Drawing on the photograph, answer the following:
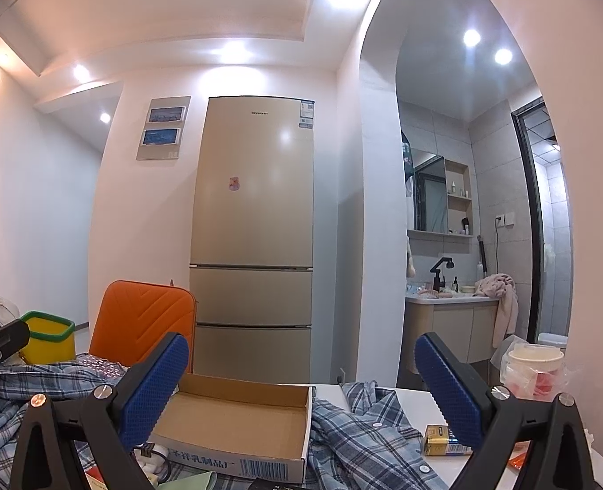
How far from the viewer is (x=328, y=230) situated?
1701mm

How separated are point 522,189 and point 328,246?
57.56 inches

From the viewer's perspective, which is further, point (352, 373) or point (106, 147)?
point (106, 147)

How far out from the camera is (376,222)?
4.190 feet

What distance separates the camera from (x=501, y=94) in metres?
1.462

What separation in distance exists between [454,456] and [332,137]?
1.834 m

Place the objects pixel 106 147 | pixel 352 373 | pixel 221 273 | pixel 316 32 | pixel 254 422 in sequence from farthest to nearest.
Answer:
pixel 106 147 > pixel 316 32 > pixel 352 373 > pixel 221 273 > pixel 254 422

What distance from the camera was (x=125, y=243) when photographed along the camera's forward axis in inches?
58.83

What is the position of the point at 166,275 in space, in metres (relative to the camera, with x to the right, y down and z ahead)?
(-0.828, 0.181, 1.518)

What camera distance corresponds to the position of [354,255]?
4.519ft

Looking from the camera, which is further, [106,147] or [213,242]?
[106,147]

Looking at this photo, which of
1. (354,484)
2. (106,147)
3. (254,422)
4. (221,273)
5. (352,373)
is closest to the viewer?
(354,484)

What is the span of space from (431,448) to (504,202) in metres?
2.001

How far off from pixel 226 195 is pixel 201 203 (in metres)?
0.116

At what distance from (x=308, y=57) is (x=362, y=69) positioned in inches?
22.17

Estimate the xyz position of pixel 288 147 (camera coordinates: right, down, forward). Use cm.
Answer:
(-5.8, -43.7, 117.1)

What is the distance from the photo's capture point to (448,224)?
70.29 inches

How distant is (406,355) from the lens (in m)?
1.361

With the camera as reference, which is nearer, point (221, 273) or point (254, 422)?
point (254, 422)

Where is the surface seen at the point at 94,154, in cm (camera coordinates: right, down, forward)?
(-270.2, -121.5, 265.8)

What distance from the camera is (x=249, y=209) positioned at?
1119 millimetres

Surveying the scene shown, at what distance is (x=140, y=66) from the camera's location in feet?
5.074

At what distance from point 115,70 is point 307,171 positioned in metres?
1.966
